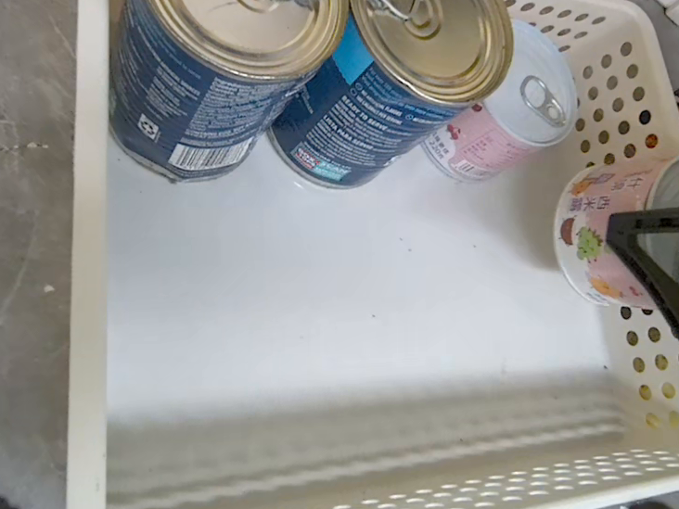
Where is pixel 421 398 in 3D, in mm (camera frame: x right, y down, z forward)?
(44, 71, 351)

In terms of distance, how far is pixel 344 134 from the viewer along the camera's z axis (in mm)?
297

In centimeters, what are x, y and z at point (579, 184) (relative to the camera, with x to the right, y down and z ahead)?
(14.1, -4.1, 37.3)

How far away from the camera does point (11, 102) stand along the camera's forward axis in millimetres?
287

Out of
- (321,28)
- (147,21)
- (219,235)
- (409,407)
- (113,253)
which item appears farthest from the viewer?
(409,407)

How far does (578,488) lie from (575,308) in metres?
0.132

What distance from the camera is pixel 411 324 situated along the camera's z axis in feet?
1.175

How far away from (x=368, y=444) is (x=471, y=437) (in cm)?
6.5

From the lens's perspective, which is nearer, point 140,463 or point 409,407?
point 140,463

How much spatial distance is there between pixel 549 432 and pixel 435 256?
117 mm

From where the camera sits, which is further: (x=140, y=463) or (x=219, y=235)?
(x=219, y=235)

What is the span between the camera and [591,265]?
356 mm

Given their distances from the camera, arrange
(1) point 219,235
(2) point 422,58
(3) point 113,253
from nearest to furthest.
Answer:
1. (2) point 422,58
2. (3) point 113,253
3. (1) point 219,235

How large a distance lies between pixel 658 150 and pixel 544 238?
0.084 metres

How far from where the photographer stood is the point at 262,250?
0.327 meters

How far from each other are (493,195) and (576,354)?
0.350 feet

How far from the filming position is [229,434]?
30.0cm

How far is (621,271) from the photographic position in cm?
33.1

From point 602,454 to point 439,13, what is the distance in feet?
0.810

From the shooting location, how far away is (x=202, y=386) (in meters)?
0.299

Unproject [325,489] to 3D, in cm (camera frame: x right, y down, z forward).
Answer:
(-0.8, 10.2, 30.9)

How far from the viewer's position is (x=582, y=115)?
17.08 inches

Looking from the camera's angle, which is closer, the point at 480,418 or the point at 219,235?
the point at 219,235
